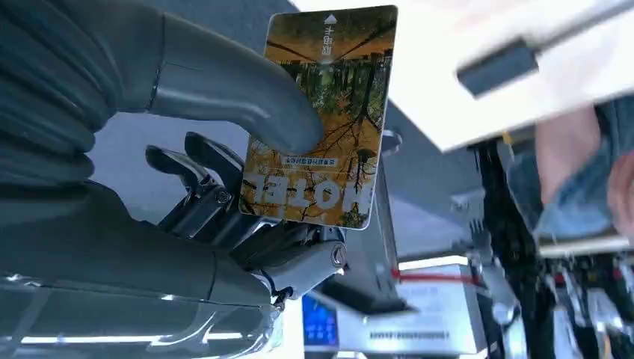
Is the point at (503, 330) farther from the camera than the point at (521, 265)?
No.

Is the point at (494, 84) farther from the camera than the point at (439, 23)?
Yes.

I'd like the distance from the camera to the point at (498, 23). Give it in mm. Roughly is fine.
293

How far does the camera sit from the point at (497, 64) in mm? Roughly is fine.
327

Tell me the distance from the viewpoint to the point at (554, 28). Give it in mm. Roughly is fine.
299

